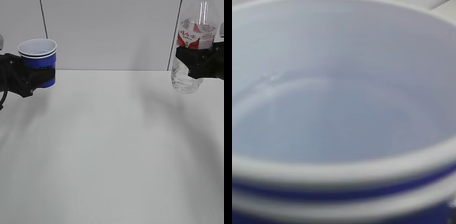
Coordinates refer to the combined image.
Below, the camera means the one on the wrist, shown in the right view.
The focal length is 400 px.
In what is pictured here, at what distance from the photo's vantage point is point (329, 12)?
113mm

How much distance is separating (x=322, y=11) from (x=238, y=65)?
2.8 centimetres

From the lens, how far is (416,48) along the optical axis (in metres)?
0.109

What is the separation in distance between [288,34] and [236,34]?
1.5cm

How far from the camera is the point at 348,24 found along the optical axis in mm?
114

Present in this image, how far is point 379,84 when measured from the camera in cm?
11.6

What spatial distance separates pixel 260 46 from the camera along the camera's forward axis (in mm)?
108

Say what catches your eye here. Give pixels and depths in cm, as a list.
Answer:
- blue paper cup (321, 117): 12.0 cm

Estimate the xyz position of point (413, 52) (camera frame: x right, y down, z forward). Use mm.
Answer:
(19, -16, 109)

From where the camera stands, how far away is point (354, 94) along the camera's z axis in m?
0.119

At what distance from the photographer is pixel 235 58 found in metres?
0.104

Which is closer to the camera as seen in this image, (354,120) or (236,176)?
(236,176)

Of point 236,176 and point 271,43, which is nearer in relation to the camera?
point 236,176

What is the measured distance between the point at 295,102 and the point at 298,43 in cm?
1.7

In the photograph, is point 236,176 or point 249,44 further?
point 249,44

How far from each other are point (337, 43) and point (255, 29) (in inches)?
0.94

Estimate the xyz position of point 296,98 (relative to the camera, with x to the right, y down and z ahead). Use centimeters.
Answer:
(-1.4, -0.4, 11.7)

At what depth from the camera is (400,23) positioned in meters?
0.110
